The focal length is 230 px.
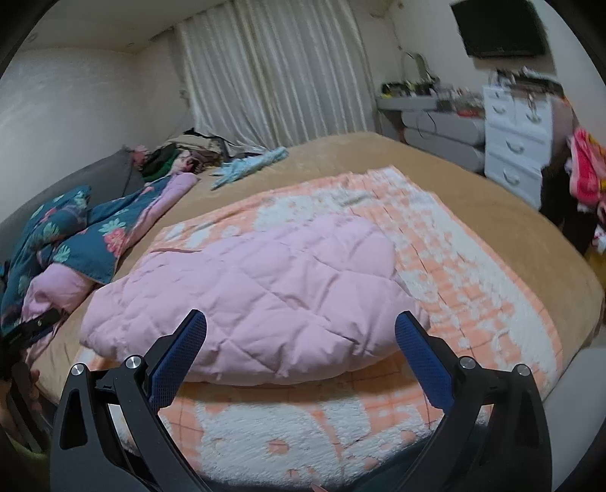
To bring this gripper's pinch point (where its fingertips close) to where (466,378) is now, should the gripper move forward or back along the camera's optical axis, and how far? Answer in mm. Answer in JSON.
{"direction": "back", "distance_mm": 75}

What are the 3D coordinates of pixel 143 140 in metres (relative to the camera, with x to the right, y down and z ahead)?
(-2.006, -1.387, 2.219)

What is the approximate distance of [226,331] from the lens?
24.8 centimetres

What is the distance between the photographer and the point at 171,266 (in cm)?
40.2

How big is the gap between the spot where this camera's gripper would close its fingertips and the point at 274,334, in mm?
120

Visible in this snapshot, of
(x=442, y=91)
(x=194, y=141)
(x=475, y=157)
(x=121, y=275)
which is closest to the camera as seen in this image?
(x=121, y=275)

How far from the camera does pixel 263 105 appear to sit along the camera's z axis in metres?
2.397

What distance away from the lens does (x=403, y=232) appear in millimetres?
448

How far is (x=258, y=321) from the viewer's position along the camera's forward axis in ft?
0.820

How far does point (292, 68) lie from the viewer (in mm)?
2157

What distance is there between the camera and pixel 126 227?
836 millimetres

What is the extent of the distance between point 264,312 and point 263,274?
0.061 m

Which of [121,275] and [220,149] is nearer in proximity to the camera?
[121,275]

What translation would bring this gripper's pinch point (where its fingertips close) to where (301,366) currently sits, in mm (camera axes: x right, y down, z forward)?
(-1, 82, 83)

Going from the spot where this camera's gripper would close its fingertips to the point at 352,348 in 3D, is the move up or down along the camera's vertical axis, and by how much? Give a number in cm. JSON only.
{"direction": "down", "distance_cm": 5.9}

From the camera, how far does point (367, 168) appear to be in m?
0.834

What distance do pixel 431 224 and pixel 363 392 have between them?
1.231ft

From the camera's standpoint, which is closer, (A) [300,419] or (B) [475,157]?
(A) [300,419]

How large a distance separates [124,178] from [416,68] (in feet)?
11.541

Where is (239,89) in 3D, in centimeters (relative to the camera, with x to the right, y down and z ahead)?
(-73.9, -192.7, 225.6)

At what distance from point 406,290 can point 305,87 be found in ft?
9.441

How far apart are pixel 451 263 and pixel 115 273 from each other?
3.571 ft

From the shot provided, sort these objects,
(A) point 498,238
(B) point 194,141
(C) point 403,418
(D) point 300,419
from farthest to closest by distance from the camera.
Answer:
(B) point 194,141 > (A) point 498,238 > (D) point 300,419 > (C) point 403,418

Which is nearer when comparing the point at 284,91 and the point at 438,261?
the point at 438,261

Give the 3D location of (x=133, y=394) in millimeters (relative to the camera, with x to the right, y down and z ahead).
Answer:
(-53, 46, 48)

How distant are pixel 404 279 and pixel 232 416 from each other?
32.3cm

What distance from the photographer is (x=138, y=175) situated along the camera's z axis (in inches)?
72.94
